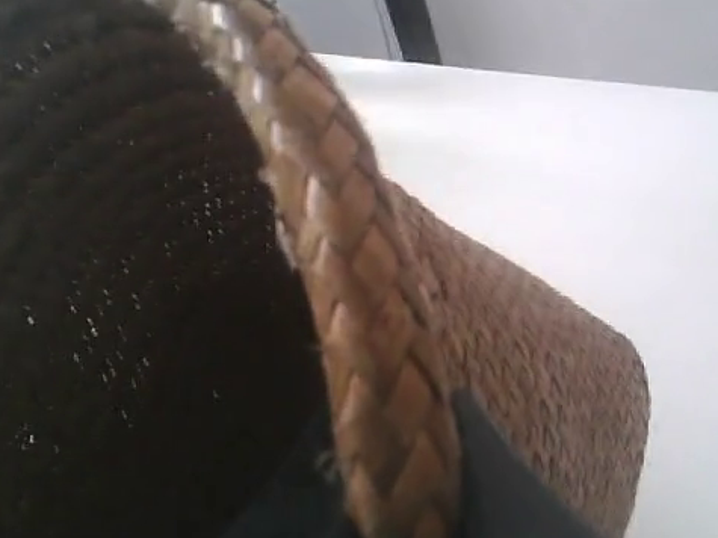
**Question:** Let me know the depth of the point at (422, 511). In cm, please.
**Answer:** 8

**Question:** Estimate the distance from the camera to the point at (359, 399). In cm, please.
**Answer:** 8

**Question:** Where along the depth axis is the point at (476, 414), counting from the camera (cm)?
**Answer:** 10

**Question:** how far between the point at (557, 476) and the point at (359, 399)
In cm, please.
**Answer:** 10

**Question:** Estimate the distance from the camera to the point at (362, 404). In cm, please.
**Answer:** 8

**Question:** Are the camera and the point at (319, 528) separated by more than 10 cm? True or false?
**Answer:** false

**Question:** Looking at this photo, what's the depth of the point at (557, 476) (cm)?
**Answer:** 16

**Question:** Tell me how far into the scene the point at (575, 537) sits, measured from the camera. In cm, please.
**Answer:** 7

